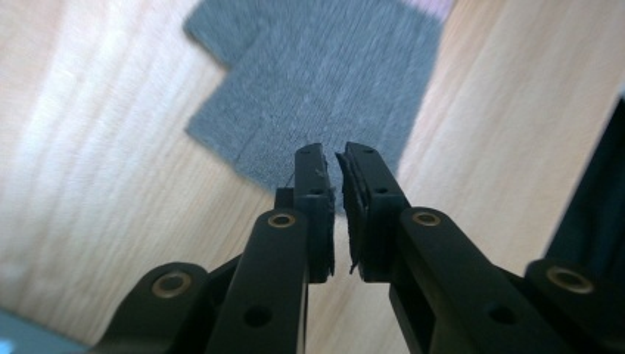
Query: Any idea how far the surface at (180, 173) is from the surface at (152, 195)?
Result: 1.5 cm
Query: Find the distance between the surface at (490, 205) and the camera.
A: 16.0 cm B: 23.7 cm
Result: A: 16.0 cm
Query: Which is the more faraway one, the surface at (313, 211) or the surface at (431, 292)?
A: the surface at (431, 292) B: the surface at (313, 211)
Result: B: the surface at (313, 211)
